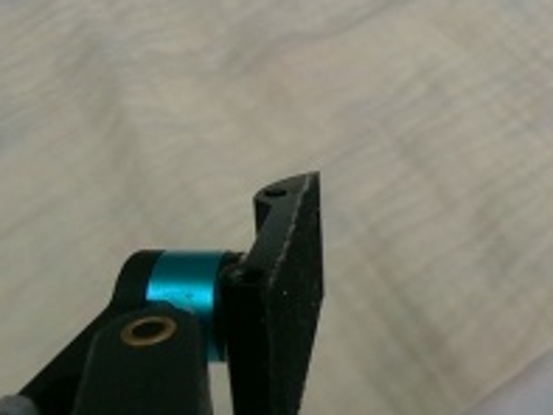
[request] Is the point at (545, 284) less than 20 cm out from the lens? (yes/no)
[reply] Yes
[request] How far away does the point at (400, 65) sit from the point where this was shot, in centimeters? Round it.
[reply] About 22 cm
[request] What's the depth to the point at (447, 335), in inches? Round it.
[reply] About 6 in
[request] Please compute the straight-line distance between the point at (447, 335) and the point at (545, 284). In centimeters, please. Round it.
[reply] About 3 cm
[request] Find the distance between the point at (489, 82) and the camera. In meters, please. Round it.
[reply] About 0.21 m
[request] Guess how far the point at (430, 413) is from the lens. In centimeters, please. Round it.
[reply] About 15 cm
